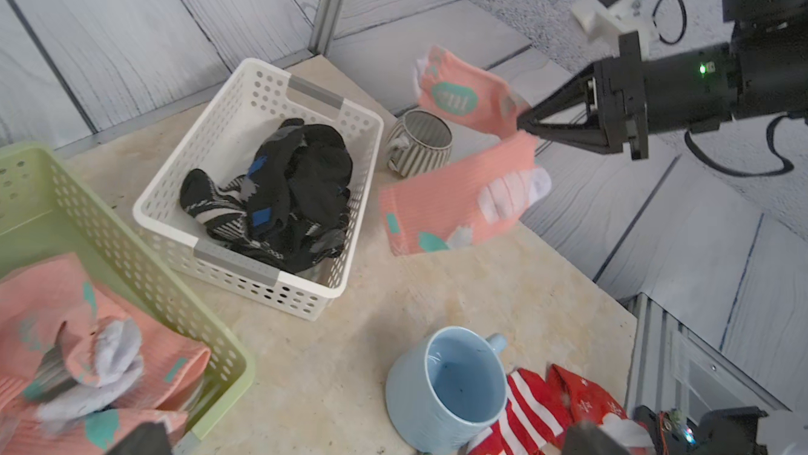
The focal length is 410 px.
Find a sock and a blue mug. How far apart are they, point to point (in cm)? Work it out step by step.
Sock: at (466, 95), depth ≈ 39.9 cm
Blue mug: at (446, 380), depth ≈ 44.4 cm
Offset in the image plane ≈ 27.9 cm
Depth offset = 44.4 - 39.9 = 4.5 cm
Distance = √(offset in the image plane² + depth offset²) = √(27.9² + 4.5²) = 28.3 cm
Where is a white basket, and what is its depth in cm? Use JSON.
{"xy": [264, 95], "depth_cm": 58.2}
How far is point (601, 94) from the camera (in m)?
0.323
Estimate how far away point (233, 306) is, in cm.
42.7
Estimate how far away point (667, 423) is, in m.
0.523
